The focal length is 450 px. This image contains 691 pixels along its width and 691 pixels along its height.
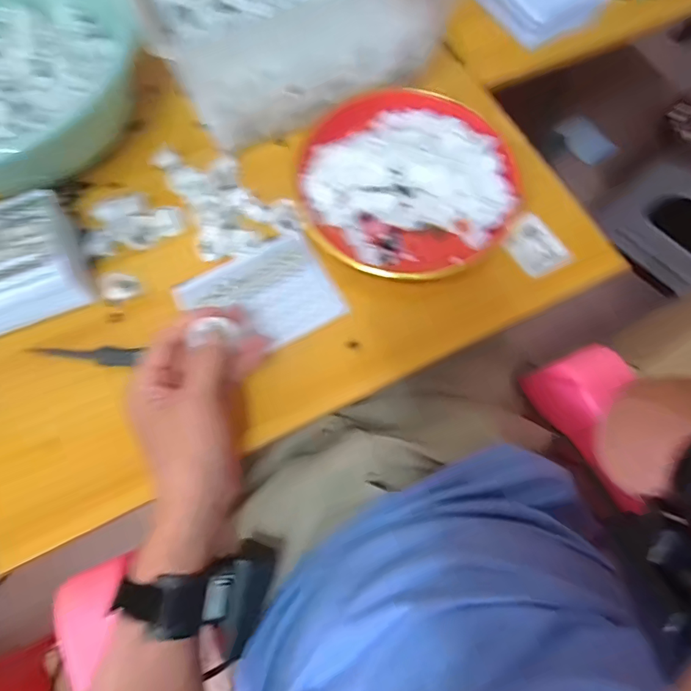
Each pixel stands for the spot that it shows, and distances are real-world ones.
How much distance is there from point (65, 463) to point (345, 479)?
0.256m

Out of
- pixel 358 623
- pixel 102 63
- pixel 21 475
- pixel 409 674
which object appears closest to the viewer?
pixel 409 674

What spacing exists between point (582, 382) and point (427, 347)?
0.429 ft

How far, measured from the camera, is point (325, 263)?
41.5 centimetres

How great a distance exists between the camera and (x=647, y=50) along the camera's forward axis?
1186 mm

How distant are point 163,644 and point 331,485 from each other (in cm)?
15.6

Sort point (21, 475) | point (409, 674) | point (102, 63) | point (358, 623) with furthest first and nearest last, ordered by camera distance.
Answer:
point (102, 63)
point (21, 475)
point (358, 623)
point (409, 674)

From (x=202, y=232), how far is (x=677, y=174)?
76.1 cm

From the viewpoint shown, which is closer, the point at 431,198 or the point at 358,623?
the point at 358,623

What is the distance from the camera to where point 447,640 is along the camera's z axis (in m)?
0.270

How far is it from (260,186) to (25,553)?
36.8 cm

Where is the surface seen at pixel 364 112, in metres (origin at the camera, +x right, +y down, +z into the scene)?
(0.020, -0.239, 0.455)

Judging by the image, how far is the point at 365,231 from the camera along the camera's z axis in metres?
0.432

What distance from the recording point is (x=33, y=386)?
407 mm

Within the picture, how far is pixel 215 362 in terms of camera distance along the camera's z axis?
1.053 ft

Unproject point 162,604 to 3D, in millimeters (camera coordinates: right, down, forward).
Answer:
(-113, 159, 283)

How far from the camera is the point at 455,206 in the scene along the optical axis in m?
0.435

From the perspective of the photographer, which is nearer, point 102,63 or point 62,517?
point 62,517

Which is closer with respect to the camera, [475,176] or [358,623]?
[358,623]

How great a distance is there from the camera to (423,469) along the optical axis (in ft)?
1.268

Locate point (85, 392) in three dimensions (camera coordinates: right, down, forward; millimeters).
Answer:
(-255, 45, 440)

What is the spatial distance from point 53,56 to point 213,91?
0.180 meters

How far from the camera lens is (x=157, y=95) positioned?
452 mm
